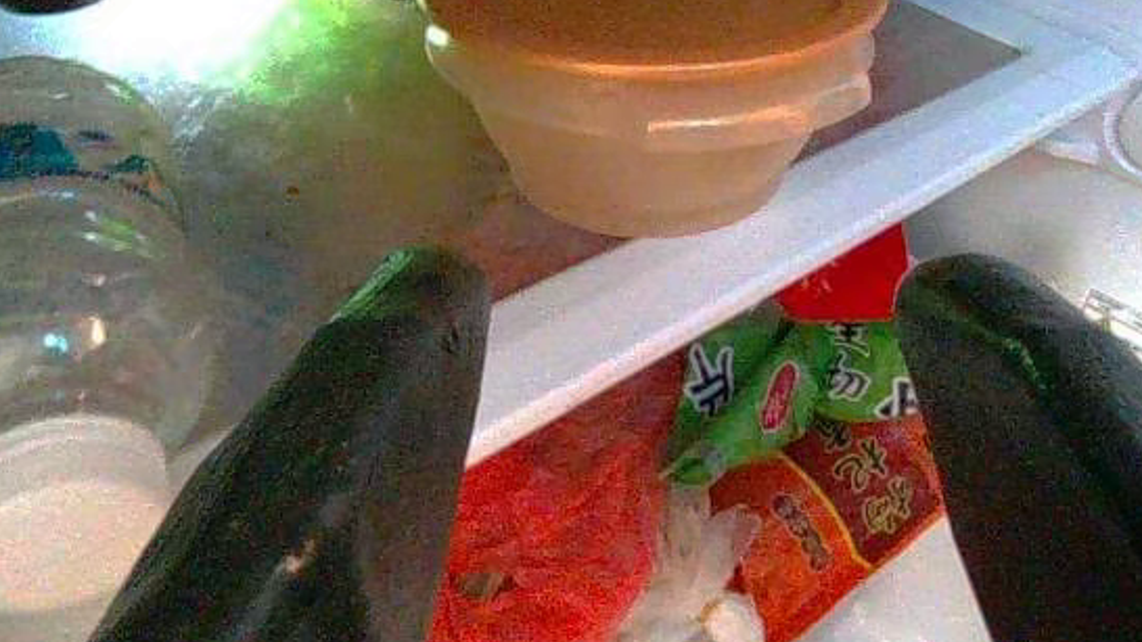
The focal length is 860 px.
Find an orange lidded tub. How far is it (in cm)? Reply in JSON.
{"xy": [655, 51], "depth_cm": 20.7}
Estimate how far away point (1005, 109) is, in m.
0.312
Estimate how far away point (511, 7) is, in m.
0.231
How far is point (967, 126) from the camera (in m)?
0.301
